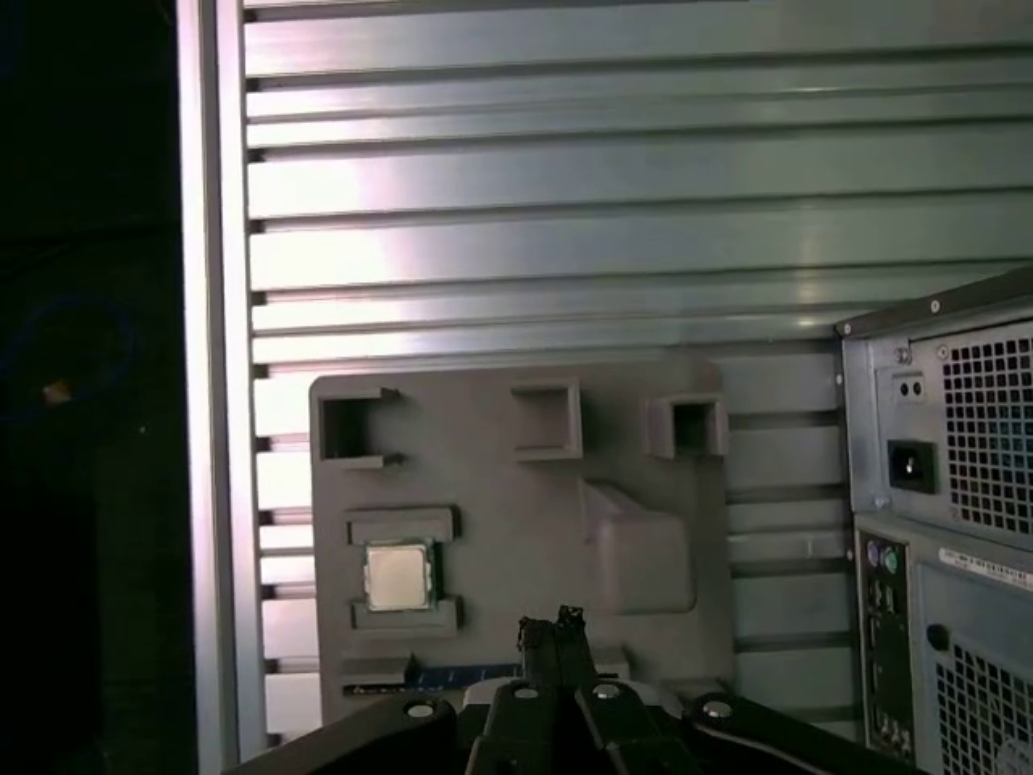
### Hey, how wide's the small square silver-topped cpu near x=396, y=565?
about 0.034 m

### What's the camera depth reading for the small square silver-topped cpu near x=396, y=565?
about 0.325 m

